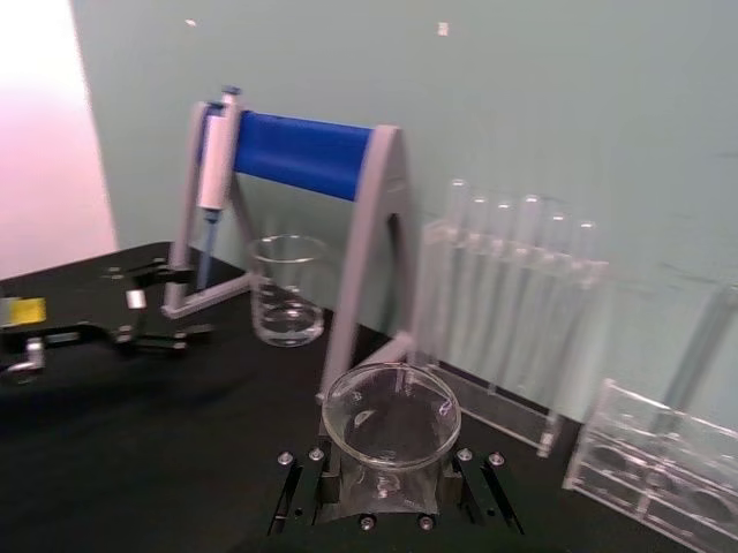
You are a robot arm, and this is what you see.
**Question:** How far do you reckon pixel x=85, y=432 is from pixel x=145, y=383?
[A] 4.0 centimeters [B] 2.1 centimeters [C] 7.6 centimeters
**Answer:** [C] 7.6 centimeters

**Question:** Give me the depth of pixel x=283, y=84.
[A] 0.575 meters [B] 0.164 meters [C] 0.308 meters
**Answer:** [A] 0.575 meters

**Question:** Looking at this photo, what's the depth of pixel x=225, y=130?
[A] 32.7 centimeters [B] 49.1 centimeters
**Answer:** [B] 49.1 centimeters

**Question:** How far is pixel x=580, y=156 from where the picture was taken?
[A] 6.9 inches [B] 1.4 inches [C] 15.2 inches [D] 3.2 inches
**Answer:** [C] 15.2 inches

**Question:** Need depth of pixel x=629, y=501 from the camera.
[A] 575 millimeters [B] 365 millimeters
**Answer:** [B] 365 millimeters

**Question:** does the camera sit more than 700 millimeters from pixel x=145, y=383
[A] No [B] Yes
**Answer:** [A] No

